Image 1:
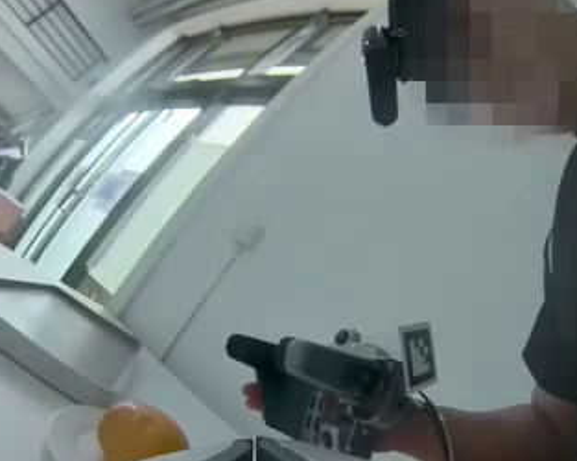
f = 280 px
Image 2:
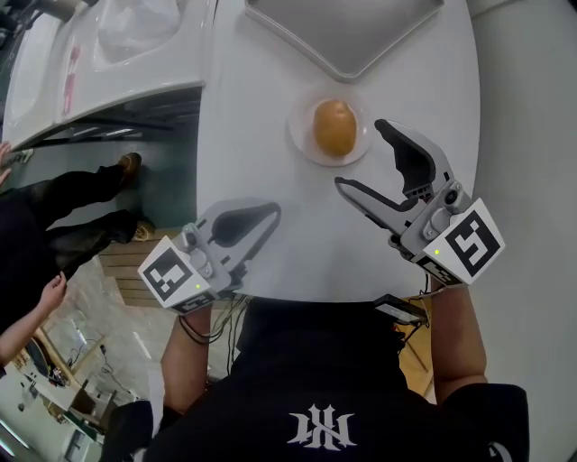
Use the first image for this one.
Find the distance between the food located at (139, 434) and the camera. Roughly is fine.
In camera coordinates, the food located at (139, 434) has a depth of 0.17 m.

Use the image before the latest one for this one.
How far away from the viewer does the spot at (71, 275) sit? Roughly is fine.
Seen from the camera, the spot at (71, 275) lies at a depth of 1.54 m.

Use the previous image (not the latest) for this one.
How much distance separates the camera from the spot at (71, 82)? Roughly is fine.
The z-distance from the camera to the spot at (71, 82) is 3.76 m.

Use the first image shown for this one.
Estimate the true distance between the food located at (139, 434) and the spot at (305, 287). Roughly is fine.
Measured point to point, the food located at (139, 434) and the spot at (305, 287) are 0.69 m apart.

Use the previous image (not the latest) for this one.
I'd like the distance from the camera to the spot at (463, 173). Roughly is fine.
The estimated depth of the spot at (463, 173) from the camera is 0.96 m.

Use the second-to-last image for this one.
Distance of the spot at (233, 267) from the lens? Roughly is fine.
Seen from the camera, the spot at (233, 267) lies at a depth of 0.93 m.

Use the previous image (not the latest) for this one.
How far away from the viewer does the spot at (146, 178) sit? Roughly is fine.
Relative to the camera, the spot at (146, 178) sits at a depth of 1.98 m.

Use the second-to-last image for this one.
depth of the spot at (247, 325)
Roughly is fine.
The image puts the spot at (247, 325) at a depth of 0.79 m.

